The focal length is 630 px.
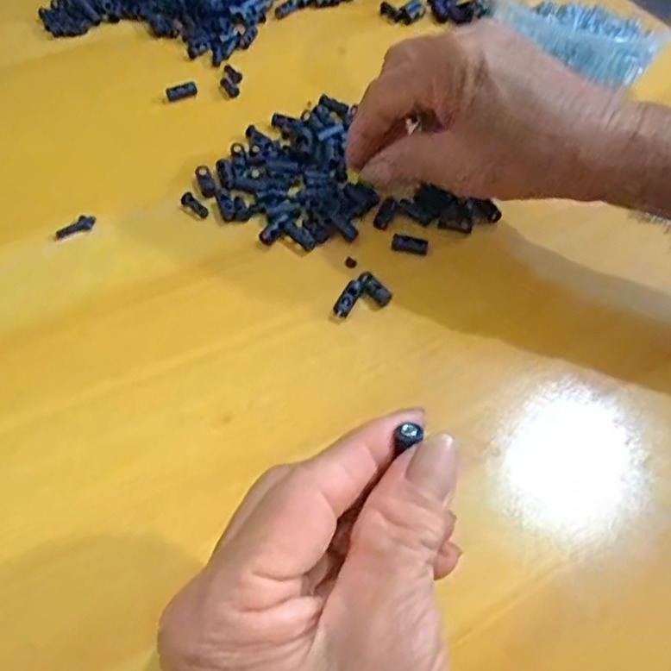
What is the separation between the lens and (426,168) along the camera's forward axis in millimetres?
290

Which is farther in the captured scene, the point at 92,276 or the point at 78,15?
the point at 78,15

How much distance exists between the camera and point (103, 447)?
0.26 m

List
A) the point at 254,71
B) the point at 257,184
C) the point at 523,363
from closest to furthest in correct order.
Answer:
1. the point at 523,363
2. the point at 257,184
3. the point at 254,71

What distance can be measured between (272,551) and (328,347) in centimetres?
14.2

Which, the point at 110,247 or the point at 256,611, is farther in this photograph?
the point at 110,247

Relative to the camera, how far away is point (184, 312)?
0.30 meters

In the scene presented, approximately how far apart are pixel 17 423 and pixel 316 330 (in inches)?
5.29

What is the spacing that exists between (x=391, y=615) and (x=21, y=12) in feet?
1.50

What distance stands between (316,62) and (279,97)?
0.159 ft

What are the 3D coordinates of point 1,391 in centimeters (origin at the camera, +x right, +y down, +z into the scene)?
(-14.4, 2.4, 27.0)

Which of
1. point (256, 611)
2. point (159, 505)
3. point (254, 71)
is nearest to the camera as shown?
point (256, 611)

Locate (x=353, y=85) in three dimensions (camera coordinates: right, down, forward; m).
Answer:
(0.011, -0.158, 0.396)

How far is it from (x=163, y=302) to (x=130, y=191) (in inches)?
3.05

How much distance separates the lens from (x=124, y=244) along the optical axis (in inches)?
12.50

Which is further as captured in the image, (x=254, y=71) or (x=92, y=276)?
(x=254, y=71)

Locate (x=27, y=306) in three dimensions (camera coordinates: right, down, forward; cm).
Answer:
(-14.4, -1.3, 29.2)

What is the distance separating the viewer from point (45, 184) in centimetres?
33.7

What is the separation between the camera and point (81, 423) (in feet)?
0.87

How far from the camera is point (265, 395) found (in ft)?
0.91

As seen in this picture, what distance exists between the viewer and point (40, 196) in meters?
0.33

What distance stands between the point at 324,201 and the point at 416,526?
0.21 metres

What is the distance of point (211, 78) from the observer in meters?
0.40
